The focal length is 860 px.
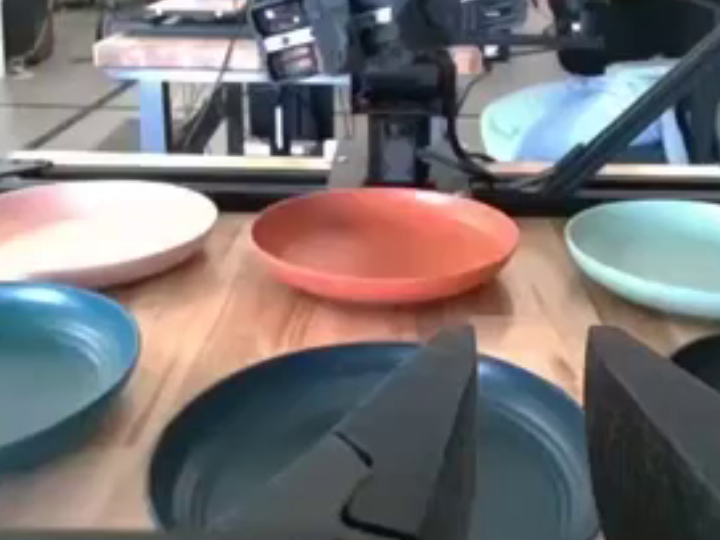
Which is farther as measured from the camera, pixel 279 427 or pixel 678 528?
pixel 279 427

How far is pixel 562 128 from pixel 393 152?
4.224 ft

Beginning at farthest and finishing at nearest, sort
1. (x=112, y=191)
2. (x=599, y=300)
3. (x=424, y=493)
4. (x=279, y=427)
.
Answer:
(x=112, y=191)
(x=599, y=300)
(x=279, y=427)
(x=424, y=493)

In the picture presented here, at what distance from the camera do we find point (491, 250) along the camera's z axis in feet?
2.05

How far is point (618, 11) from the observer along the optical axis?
1855 mm

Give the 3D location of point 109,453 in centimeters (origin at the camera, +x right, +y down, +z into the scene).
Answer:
(-11.8, 8.7, 43.5)

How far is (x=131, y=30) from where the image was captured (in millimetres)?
1817

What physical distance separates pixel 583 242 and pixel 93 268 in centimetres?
35.1

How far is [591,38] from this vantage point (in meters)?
1.82

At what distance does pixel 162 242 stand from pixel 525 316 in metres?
0.28

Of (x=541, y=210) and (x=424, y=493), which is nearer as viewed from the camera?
(x=424, y=493)

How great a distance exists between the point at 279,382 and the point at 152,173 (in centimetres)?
44.5

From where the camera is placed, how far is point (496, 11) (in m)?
0.57

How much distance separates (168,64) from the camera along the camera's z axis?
1720mm

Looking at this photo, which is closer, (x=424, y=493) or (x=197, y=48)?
(x=424, y=493)

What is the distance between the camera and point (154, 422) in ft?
1.52

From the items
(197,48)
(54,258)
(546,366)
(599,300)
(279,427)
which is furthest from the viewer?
(197,48)

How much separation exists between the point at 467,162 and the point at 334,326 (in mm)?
276

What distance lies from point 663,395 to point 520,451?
0.33 m

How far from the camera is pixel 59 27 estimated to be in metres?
5.44

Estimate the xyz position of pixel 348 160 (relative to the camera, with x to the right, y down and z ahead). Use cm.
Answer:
(-0.8, -10.3, 80.3)

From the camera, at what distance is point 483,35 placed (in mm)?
567

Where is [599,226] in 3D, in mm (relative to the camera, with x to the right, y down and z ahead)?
(194, -35, 674)
